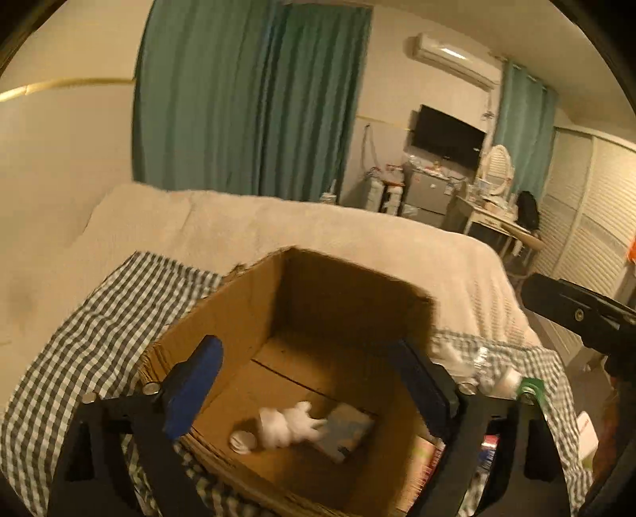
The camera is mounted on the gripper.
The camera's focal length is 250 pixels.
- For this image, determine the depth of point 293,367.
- 33.0 centimeters
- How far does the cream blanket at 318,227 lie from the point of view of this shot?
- 58.4 centimeters
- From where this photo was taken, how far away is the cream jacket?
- This image doesn't seem to have a cream jacket in it.
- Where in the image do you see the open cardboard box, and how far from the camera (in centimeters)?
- 247,314, 30.7 centimeters
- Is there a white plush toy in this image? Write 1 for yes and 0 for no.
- 1
